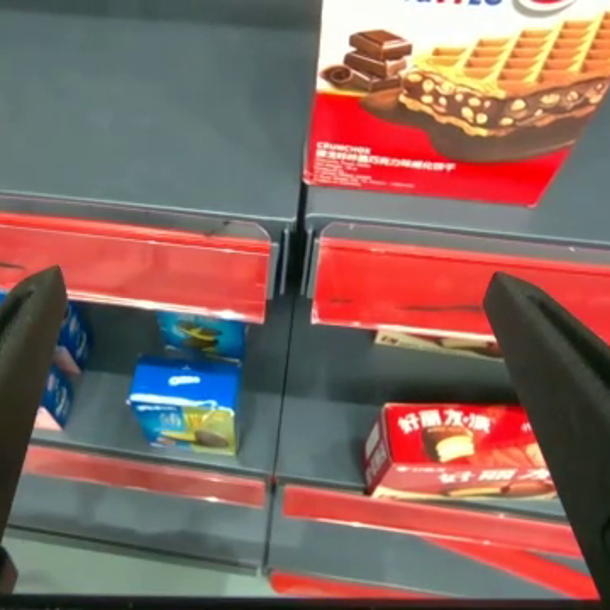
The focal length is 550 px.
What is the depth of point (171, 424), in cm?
48.8
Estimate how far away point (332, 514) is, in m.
0.536
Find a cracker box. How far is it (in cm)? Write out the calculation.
Position in the image: (466, 82)
Endpoints: (316, 102), (600, 102)
Size in the image = 600 - 316 = 284 px
Actual size ≈ 9.2 cm
Depth = focal length · actual size / size in the image = 550 · 9.2 / 284 = 17.8 cm
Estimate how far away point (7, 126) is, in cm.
25.7
